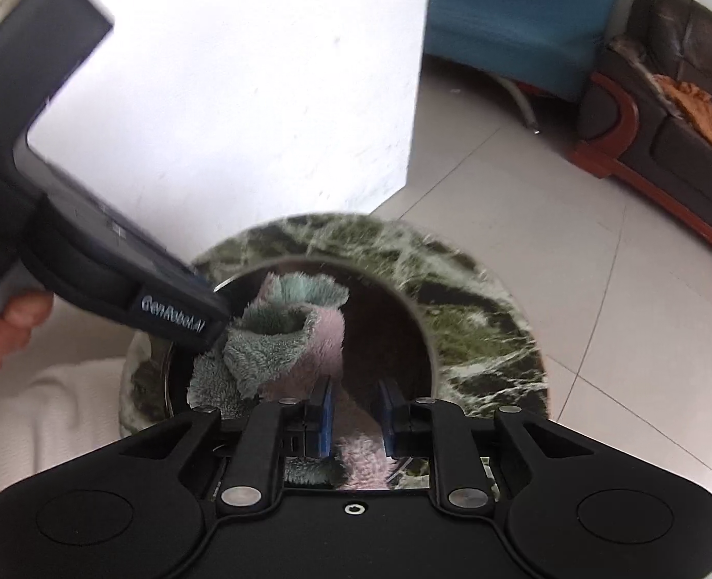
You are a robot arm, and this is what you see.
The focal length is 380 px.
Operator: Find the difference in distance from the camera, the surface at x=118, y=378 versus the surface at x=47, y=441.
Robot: That's about 96mm.
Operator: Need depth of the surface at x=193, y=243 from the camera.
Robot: It's 598mm away.
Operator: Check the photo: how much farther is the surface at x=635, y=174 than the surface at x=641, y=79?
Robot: 232mm.
